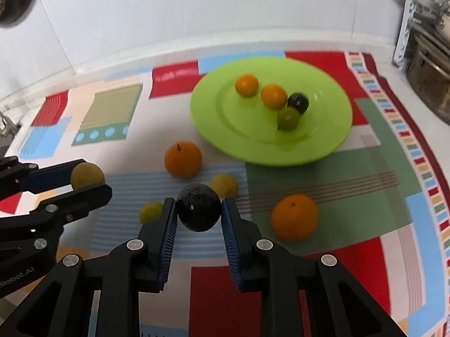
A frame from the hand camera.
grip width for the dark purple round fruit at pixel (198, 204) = 3 cm
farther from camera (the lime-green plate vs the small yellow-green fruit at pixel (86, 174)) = the lime-green plate
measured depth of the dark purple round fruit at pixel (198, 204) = 11 cm
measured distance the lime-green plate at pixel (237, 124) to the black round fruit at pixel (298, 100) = 8 cm
